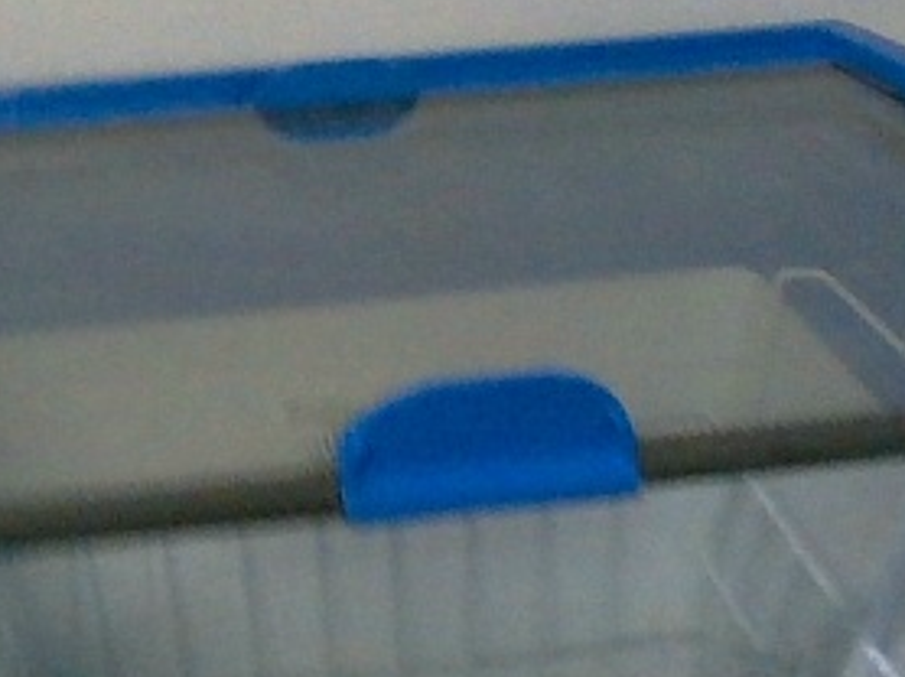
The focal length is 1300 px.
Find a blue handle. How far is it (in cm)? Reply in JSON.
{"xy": [486, 444], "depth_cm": 33.7}
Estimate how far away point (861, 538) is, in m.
0.553
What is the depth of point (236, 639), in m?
0.685
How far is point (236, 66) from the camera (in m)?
0.616
